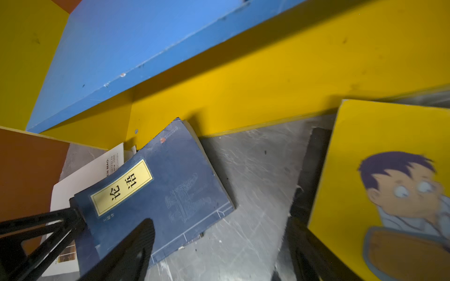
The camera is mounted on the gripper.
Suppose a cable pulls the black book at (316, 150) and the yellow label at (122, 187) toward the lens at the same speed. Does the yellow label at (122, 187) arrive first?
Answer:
No.
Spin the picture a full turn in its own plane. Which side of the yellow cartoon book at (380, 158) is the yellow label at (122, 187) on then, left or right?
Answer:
Left.
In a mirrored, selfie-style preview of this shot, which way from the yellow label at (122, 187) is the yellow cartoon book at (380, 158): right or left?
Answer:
Left.
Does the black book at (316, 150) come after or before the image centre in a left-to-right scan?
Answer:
After.
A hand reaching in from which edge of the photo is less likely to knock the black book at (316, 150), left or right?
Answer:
Left.
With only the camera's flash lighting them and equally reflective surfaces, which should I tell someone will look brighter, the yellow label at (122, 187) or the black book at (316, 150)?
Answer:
The black book.
